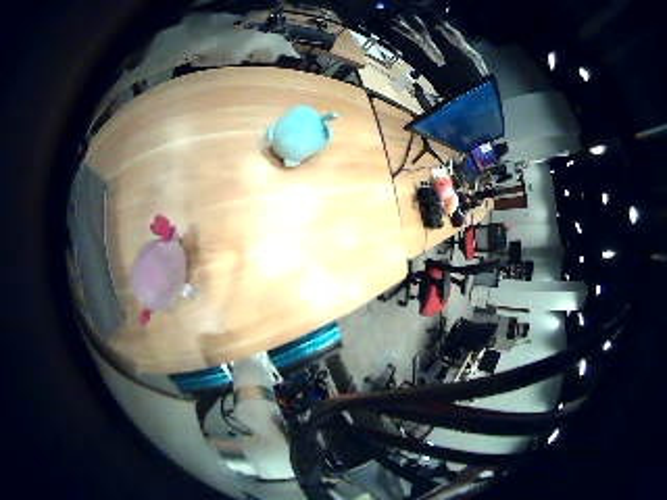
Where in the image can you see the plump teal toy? column 297, row 134
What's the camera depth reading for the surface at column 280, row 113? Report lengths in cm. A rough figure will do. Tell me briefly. 32 centimetres or so.
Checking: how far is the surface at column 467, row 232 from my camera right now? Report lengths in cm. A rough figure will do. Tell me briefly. Maybe 180 centimetres.
